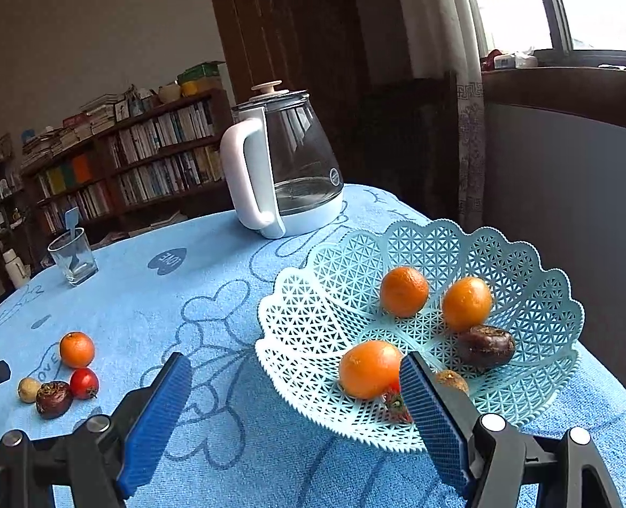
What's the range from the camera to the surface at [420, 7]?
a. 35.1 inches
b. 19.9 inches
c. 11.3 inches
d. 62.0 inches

a.

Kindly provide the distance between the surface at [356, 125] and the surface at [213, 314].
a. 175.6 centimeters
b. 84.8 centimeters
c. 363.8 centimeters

a.

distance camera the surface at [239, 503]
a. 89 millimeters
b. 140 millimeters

b.

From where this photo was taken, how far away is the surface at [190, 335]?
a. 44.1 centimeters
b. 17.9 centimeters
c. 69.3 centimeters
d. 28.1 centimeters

d.

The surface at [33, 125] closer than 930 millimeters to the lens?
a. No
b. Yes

a.

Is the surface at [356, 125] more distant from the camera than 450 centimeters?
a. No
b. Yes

a.

